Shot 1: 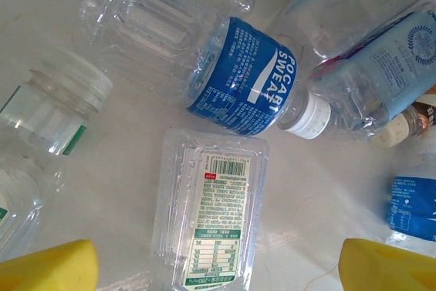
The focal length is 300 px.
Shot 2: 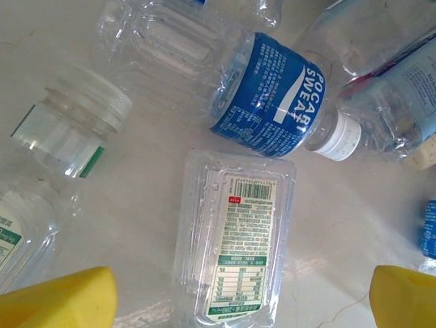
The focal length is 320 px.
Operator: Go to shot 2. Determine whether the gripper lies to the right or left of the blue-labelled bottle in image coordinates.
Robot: left
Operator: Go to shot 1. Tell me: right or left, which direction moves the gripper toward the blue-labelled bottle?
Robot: right
